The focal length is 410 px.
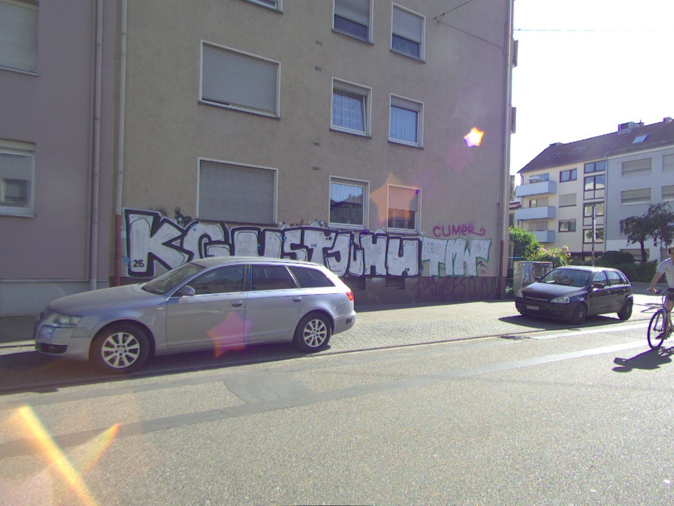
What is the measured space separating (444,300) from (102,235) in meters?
10.1

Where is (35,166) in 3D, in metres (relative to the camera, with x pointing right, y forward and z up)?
(-6.12, 8.34, 1.68)

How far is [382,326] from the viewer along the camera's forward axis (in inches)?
345

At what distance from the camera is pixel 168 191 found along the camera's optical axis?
31.8 feet

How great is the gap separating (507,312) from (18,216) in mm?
11814

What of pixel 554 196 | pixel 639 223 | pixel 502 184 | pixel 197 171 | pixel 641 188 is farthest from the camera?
pixel 554 196

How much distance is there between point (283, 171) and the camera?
36.9ft

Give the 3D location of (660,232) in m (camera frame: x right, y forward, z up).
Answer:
(24.94, 32.26, 1.46)

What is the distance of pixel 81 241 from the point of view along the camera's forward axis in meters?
8.75

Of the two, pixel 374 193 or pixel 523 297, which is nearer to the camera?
pixel 523 297

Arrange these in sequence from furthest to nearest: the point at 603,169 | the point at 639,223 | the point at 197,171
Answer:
the point at 603,169
the point at 639,223
the point at 197,171

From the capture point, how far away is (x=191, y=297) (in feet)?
18.8

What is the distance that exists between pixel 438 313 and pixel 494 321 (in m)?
1.47

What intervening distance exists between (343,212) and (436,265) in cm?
404

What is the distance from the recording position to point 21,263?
8.25m

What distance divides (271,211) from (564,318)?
824cm

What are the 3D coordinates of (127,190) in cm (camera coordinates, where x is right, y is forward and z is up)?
(-471, 927, 134)

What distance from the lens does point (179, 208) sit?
985cm

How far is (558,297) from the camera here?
10677 millimetres

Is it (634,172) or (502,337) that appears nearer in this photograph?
(502,337)

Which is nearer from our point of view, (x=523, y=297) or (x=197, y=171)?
(x=197, y=171)

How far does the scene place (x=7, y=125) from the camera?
8.12 metres

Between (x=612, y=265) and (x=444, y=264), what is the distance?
29.5m
